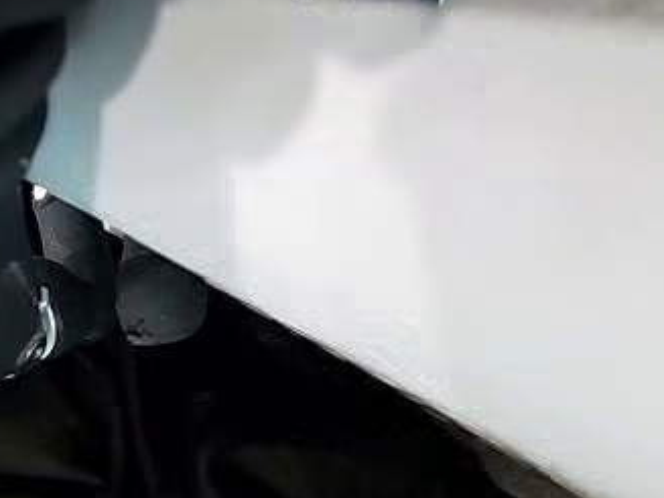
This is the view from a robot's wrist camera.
[request] How far is the surface at column 293, row 269 from me, looking through this camera, in millimetres?
[reply] 71 mm from the camera.
[request] Give me the range from the camera to the surface at column 11, row 344. (in millimetres)
[reply] It's 80 mm away.
[request] Camera-to-surface at column 96, row 35 range, in millimetres?
[reply] 72 mm or so.
[request] Tell me the distance between the camera and the surface at column 405, row 377. (in millimetres)
[reply] 69 mm, roughly.
[request] Estimate how far the surface at column 96, row 35 lies from the surface at column 380, row 271 in the physical scene. (in millimetres)
[reply] I get 42 mm.
